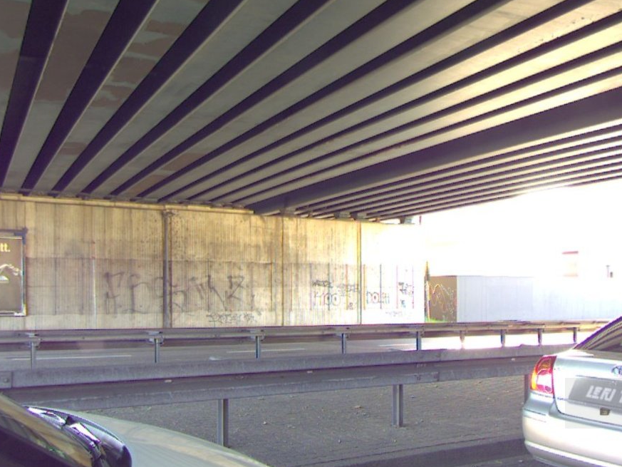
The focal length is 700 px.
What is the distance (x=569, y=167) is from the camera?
23.8 metres

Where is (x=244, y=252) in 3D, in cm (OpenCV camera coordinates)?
(-282, 78, 2932)

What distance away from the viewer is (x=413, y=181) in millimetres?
25974

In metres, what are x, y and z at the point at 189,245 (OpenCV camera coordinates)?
(-4.90, 0.47, 27.85)

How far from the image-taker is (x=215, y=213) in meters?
28.6

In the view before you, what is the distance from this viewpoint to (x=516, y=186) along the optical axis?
2737 cm

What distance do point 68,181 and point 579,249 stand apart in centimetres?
5830

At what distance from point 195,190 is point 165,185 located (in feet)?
7.69

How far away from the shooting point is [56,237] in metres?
24.7

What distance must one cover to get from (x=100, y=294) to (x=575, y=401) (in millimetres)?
22996

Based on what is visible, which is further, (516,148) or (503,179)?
(503,179)

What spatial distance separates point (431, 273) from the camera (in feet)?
127

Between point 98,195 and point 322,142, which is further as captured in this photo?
point 98,195

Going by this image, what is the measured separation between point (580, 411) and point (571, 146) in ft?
53.8

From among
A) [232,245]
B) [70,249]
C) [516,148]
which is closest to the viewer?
[516,148]

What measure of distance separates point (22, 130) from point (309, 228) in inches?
655

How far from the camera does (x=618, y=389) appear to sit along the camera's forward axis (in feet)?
15.0

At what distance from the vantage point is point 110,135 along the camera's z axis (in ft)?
56.2

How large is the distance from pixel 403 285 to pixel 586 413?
29943 millimetres

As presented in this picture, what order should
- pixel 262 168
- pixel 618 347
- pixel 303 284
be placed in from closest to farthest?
pixel 618 347 → pixel 262 168 → pixel 303 284

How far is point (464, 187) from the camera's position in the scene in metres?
28.2

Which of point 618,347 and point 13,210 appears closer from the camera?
point 618,347

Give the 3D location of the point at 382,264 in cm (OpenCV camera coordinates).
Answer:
(330, 145, 3374)
